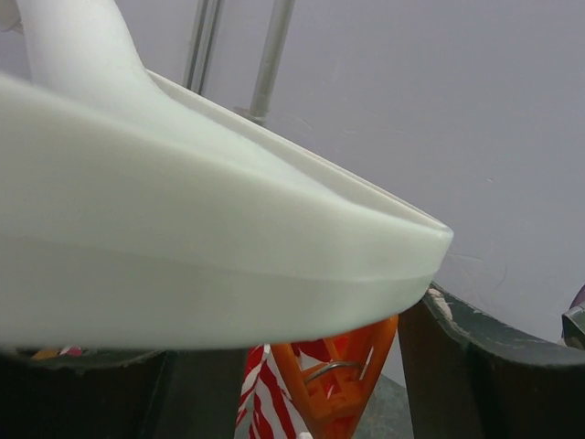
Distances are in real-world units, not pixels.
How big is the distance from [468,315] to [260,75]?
42.2 centimetres

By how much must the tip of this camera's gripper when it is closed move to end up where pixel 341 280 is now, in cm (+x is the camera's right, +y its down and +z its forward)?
(-0.3, -0.7, -7.3)

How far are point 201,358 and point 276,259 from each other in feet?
0.117

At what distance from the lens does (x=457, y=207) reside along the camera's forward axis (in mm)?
578

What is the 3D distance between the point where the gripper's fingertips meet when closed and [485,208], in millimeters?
496

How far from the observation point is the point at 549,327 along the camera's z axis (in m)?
0.557

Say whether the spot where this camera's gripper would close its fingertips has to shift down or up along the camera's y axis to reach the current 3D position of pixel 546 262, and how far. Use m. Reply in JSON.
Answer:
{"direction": "down", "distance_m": 0.044}

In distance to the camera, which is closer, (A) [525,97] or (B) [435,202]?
(A) [525,97]

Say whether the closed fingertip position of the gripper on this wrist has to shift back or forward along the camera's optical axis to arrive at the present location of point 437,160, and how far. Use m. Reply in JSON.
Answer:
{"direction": "forward", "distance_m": 0.427}

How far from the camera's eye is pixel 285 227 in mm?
65

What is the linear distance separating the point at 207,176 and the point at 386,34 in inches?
23.33

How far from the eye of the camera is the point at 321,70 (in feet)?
2.053

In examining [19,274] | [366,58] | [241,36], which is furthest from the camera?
[241,36]

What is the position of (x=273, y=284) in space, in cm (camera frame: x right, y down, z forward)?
(-0.3, 1.1, 6.8)

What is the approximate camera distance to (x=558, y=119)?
0.490 m

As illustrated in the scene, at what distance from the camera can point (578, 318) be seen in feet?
0.639

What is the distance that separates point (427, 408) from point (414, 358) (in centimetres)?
1.5

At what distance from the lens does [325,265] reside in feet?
0.237

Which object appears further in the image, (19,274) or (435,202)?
(435,202)

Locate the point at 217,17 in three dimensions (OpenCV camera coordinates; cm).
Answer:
(-12.5, -33.9, 67.6)

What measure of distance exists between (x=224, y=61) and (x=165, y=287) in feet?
2.342

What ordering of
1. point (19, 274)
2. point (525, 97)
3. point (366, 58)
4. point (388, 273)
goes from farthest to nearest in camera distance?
point (366, 58) → point (525, 97) → point (388, 273) → point (19, 274)

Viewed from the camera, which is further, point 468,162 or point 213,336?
point 468,162

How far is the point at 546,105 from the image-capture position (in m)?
0.494

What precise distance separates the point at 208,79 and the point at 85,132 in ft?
2.404

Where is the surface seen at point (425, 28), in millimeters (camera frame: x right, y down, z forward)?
(188, -269, 540)

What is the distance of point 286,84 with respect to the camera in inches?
25.96
